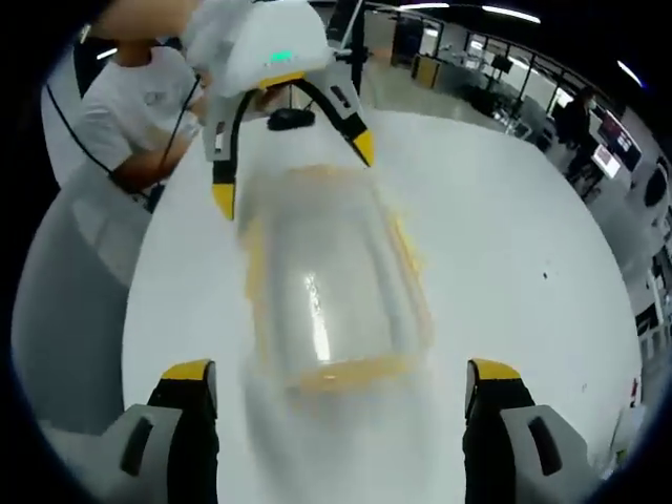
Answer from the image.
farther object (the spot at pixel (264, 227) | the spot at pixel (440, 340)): spot at pixel (264, 227)
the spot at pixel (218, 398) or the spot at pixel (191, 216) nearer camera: spot at pixel (218, 398)
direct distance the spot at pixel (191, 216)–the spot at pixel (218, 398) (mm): 238
